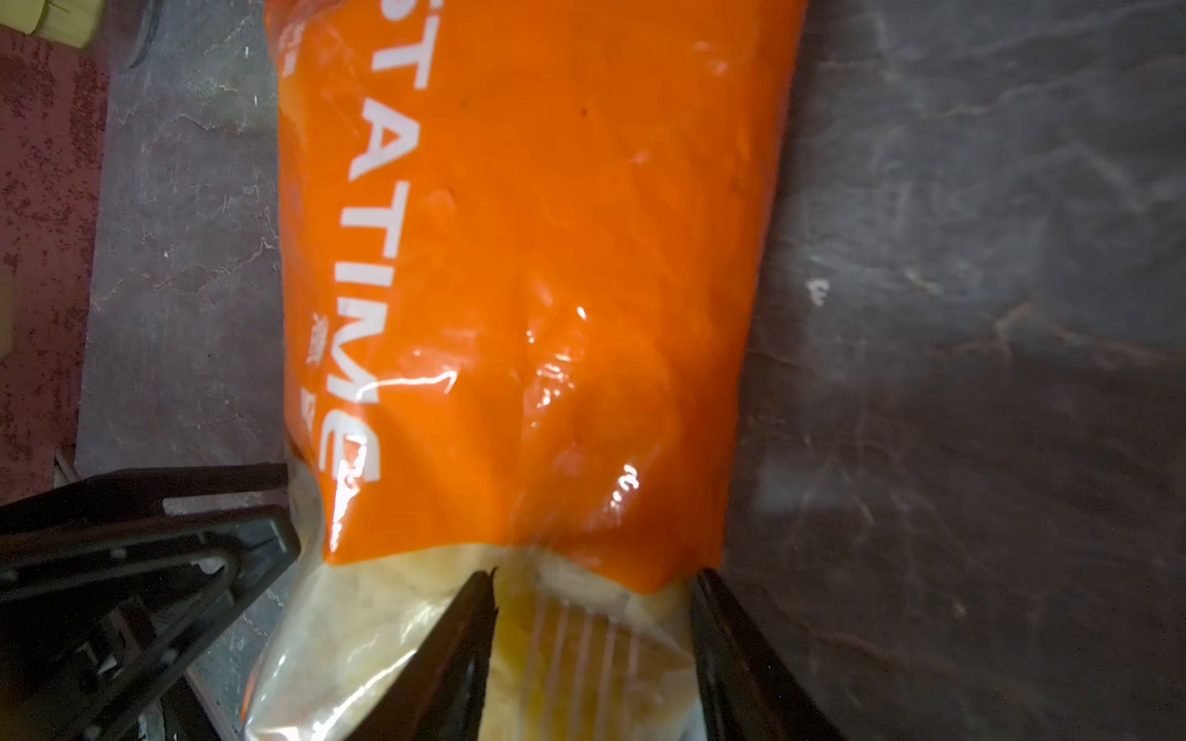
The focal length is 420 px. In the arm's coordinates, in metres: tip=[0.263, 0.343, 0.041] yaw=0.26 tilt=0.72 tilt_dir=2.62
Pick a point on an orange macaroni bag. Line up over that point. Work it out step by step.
Orange macaroni bag: pixel (529, 155)
Going straight down, the gripper lands at: (631, 553)
Gap right in the picture ≈ -0.005 m
Gap up in the picture ≈ 0.091 m
Picture right, in the arm's axes = (cos(yaw), sin(yaw)) = (cos(0.26), sin(0.26)) = (0.966, 0.257)
Picture up, in the arm's axes = (-sin(yaw), cos(yaw)) = (-0.257, 0.966)
Move = gap right × picture right + gap up × picture up = -0.005 × (0.966, 0.257) + 0.091 × (-0.257, 0.966) = (-0.028, 0.087) m
Target = tip + move = (0.263, 0.343) + (-0.028, 0.087) = (0.235, 0.430) m
Distance to move = √((-0.028)² + 0.087²) = 0.091 m
Lined up before the move (within 0.02 m)? 0.091 ≥ 0.02, so no
